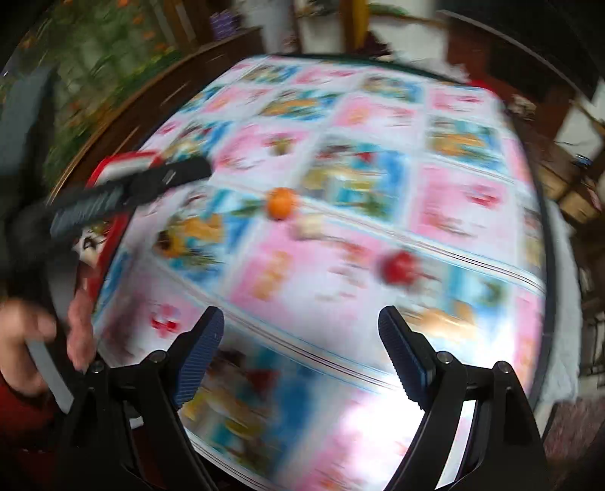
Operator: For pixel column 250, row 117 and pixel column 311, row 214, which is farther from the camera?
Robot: pixel column 250, row 117
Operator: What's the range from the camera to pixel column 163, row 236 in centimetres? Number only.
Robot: 28.7
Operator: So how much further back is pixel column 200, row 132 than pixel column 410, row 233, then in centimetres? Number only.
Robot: 14.8
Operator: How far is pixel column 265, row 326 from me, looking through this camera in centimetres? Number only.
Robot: 21.9
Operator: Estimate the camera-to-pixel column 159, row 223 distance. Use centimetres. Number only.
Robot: 30.0
